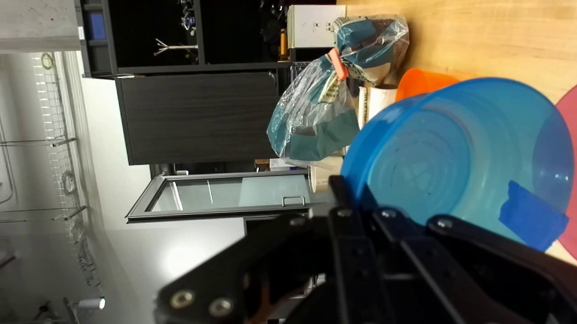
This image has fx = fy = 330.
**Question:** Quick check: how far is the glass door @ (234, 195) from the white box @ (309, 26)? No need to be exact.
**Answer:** approx 3660 mm

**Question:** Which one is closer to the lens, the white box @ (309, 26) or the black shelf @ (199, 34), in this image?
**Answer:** The white box sits closer.

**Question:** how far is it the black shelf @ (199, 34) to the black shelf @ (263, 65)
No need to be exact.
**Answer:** Around 277 mm, point to point.

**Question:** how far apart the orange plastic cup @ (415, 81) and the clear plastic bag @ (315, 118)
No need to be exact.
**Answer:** Somewhere around 202 mm.

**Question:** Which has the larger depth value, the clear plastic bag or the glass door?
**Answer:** Farther: the glass door

